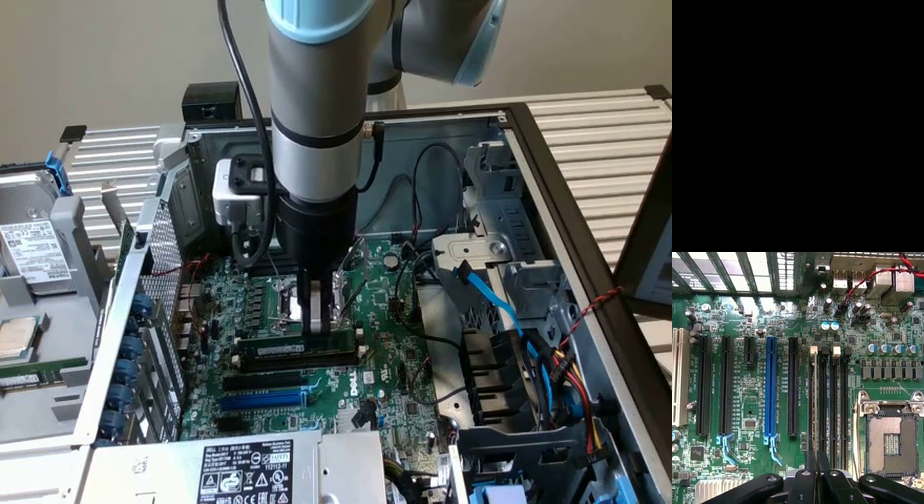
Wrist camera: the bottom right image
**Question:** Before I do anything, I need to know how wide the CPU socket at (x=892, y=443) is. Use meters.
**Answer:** 0.050 meters

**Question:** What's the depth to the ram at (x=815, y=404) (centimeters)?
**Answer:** 19.4 centimeters

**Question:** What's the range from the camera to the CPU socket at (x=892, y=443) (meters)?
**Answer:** 0.198 meters

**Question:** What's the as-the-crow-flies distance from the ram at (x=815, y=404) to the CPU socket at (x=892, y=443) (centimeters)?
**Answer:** 8.4 centimeters

